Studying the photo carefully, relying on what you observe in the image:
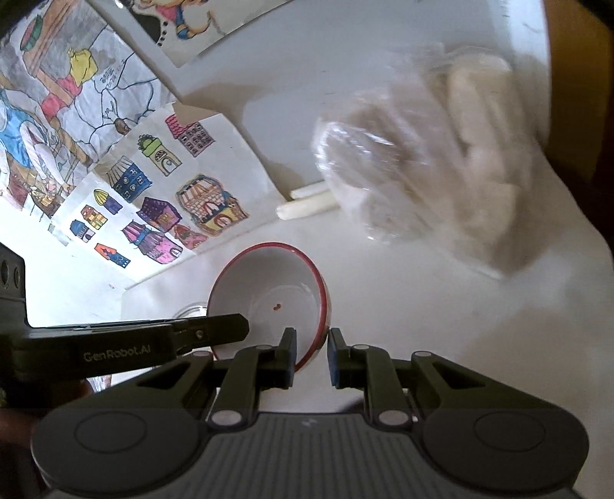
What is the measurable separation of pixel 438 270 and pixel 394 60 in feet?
0.65

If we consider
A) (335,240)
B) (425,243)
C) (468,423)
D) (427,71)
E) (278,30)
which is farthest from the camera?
(335,240)

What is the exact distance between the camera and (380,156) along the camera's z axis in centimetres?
20.5

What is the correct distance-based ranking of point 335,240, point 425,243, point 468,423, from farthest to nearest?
point 335,240
point 425,243
point 468,423

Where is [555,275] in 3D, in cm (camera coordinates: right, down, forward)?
(21.6, 0.7, 18.3)

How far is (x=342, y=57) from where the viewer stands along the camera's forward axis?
0.22 meters

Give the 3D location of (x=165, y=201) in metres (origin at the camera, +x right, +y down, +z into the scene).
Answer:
(-0.203, -0.092, 0.348)

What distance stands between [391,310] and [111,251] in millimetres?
468

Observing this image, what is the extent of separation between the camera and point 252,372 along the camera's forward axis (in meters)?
0.08

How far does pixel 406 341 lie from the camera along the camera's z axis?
0.23 metres

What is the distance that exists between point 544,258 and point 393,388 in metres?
0.23

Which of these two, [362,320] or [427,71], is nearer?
[427,71]

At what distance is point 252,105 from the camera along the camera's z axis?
0.26 metres

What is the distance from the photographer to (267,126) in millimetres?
278

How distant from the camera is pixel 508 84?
0.14 metres

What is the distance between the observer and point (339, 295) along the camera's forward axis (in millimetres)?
288

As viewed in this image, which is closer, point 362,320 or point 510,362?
point 510,362

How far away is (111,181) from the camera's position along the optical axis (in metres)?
0.30

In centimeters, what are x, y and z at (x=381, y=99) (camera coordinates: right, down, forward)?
(5.0, -12.4, 17.9)

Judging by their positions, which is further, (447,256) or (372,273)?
(372,273)

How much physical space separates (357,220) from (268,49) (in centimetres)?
19.0

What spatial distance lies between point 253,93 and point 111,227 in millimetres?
313

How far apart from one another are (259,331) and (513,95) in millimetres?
250
